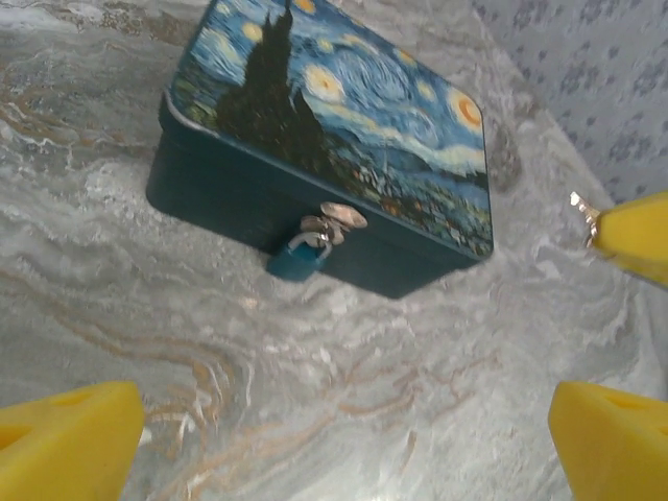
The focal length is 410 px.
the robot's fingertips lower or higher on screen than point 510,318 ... lower
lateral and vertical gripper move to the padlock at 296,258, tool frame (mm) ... 25 left, then 24 down
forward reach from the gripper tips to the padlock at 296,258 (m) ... 0.122
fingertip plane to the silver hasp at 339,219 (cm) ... 10.9
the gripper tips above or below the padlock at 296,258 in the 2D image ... below
